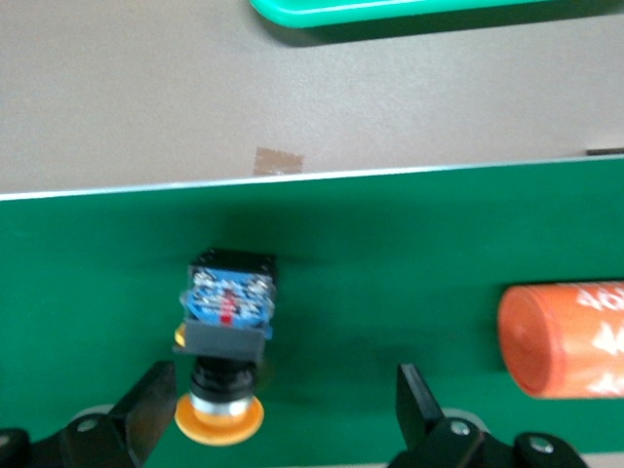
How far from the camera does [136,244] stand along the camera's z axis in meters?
0.17

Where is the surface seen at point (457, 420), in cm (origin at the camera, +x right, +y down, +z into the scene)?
(4.1, 5.3, 10.6)

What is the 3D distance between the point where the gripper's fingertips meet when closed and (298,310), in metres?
0.03

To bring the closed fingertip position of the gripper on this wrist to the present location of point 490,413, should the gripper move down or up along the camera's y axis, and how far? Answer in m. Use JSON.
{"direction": "down", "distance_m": 0.029}

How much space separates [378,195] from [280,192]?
0.04 metres

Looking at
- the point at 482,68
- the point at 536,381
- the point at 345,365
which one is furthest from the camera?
the point at 482,68

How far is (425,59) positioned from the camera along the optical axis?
0.22 meters

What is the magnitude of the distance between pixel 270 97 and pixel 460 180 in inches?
4.88

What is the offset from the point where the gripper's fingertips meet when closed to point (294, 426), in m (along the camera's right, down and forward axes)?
(0.001, 0.036, 0.025)

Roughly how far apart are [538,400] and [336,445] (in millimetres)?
103

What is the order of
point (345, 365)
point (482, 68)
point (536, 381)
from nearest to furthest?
1. point (536, 381)
2. point (345, 365)
3. point (482, 68)

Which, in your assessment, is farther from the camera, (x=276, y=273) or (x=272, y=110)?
(x=272, y=110)

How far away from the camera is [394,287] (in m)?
0.17

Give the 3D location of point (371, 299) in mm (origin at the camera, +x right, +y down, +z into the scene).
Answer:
(27, 30, 175)

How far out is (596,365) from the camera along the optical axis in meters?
0.14

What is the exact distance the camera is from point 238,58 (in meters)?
0.22

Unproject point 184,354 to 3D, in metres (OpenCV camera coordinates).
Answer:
(-0.062, 0.057, 0.181)

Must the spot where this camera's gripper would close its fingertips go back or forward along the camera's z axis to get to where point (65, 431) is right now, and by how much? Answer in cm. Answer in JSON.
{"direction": "back", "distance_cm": 6.1}

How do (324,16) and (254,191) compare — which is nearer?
(254,191)

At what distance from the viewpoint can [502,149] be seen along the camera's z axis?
0.754 ft

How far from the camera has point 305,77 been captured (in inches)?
8.76

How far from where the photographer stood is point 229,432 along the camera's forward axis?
15.4 cm

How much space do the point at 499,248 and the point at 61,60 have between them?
26.4 cm

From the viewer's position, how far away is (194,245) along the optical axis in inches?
6.68

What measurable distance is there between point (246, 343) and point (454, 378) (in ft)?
0.34

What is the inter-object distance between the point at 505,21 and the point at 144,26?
0.21 meters

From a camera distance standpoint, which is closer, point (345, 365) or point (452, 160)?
point (345, 365)
